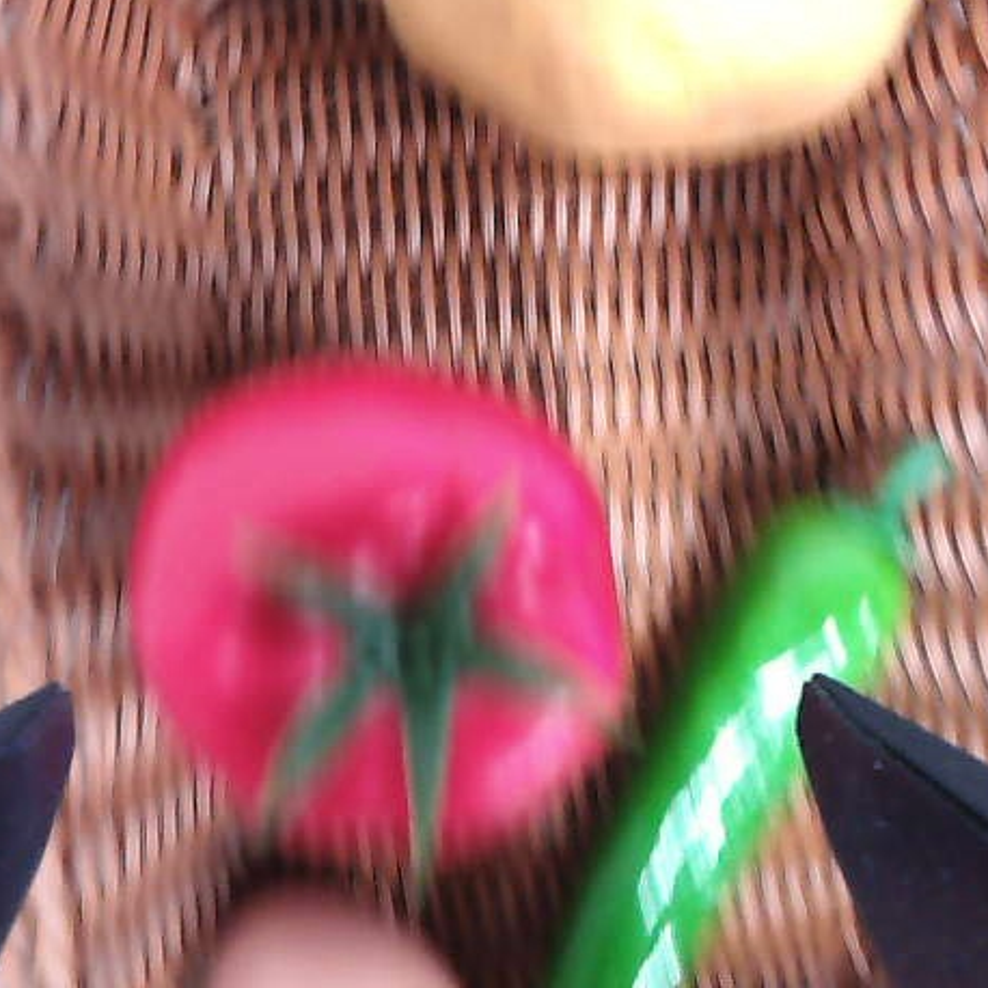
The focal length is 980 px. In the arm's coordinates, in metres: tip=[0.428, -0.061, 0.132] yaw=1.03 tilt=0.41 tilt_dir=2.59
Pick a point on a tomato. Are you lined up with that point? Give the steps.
Tomato: at (382, 611)
Spot straight below the gripper: (447, 680)
Offset right in the image ≈ -0.010 m
Offset up in the image ≈ 0.010 m
Image right, in the arm's axes = (cos(yaw), sin(yaw)) = (cos(1.03), sin(1.03)) = (0.515, 0.857)
Image up, in the arm's axes = (-sin(yaw), cos(yaw)) = (-0.857, 0.515)
Move = offset right * image right + offset up * image up = -0.010 * (0.515, 0.857) + 0.010 * (-0.857, 0.515) = (-0.014, -0.003) m
Target = tip + move = (0.428, -0.061) + (-0.014, -0.003) = (0.414, -0.064) m
Distance to move = sqrt((-0.014)^2 + (-0.003)^2) = 0.014 m
Lined up (within 0.02 m)? 0.014 < 0.02, so yes
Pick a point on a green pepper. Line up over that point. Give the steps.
Green pepper: at (749, 741)
Spot straight below the gripper: (447, 680)
Offset right in the image ≈ 0.057 m
Offset up in the image ≈ -0.019 m
Image right, in the arm's axes = (cos(yaw), sin(yaw)) = (cos(1.03), sin(1.03)) = (0.515, 0.857)
Image up, in the arm's axes = (-sin(yaw), cos(yaw)) = (-0.857, 0.515)
Move = offset right * image right + offset up * image up = 0.057 * (0.515, 0.857) + (-0.019) * (-0.857, 0.515) = (0.046, 0.039) m
Target = tip + move = (0.428, -0.061) + (0.046, 0.039) = (0.474, -0.022) m
Distance to move = sqrt(0.046^2 + 0.039^2) = 0.060 m
Lined up before the move (within 0.02 m)? 0.060 >= 0.02, so no
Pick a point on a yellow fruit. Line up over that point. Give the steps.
Yellow fruit: at (652, 39)
Spot straight below the gripper: (447, 680)
Offset right in the image ≈ 0.034 m
Offset up in the image ≈ 0.099 m
Image right, in the arm's axes = (cos(yaw), sin(yaw)) = (cos(1.03), sin(1.03)) = (0.515, 0.857)
Image up, in the arm's axes = (-sin(yaw), cos(yaw)) = (-0.857, 0.515)
Move = offset right * image right + offset up * image up = 0.034 * (0.515, 0.857) + 0.099 * (-0.857, 0.515) = (-0.067, 0.080) m
Target = tip + move = (0.428, -0.061) + (-0.067, 0.080) = (0.361, 0.019) m
Distance to move = sqrt((-0.067)^2 + 0.080^2) = 0.104 m
Lined up before the move (within 0.02 m)? 0.104 >= 0.02, so no
